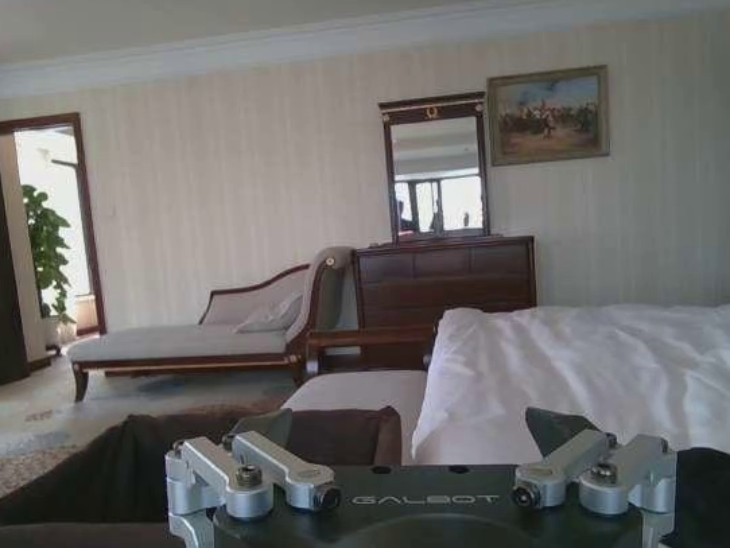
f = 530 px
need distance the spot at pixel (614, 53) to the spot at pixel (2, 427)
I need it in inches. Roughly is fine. Roughly 175 inches.
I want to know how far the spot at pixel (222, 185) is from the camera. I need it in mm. It's roughly 3973 millimetres from the lens.
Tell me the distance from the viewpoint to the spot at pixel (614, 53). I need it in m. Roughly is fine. 3.56 metres, roughly.
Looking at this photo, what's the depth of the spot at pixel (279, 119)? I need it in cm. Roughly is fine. It's about 389 centimetres away.
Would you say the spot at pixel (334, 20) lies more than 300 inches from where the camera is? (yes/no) No.
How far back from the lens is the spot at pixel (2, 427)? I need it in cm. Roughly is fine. Roughly 299 centimetres from the viewpoint.
